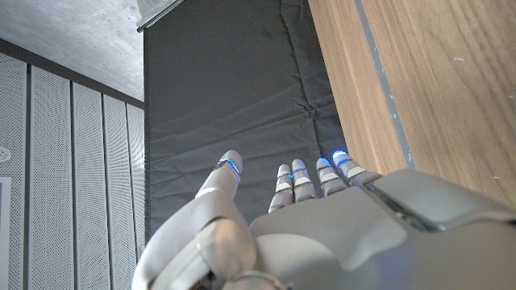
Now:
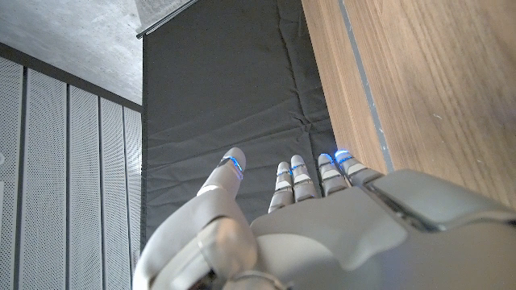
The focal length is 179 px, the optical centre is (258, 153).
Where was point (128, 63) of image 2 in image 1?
[130, 58]
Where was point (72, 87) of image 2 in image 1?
[75, 84]
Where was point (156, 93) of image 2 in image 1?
[158, 85]
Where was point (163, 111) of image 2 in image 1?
[164, 103]
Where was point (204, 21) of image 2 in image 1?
[204, 10]
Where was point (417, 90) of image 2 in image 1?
[434, 36]
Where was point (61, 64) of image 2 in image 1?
[64, 61]
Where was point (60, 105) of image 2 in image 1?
[63, 101]
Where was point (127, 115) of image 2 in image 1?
[131, 112]
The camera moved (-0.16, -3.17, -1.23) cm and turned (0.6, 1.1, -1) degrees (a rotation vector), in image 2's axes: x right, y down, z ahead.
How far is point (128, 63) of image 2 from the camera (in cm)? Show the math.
Same point in image 1: (130, 58)
Lens distortion: small, but non-square pixels can throw off triangulation
Depth: about 125.3 cm
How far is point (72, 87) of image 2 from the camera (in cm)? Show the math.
Same point in image 1: (75, 84)
Lens distortion: small
Without the rotation = (75, 84) rotated by (-0.6, -1.1, 1) degrees = (70, 82)
Parallax in y = 82 - 87 = -5 px, too small to triangulate
Depth: about 124.5 cm
